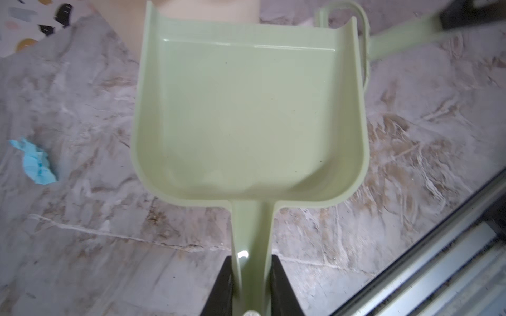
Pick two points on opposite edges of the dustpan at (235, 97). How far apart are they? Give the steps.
Real span ~ 14.1 cm
Edges: (143, 38), (363, 179)
Span in pixels = sqrt((363 - 143)**2 + (179 - 38)**2) = 261 px
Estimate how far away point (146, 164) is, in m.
0.090
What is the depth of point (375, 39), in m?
0.164
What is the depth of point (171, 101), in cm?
11.3
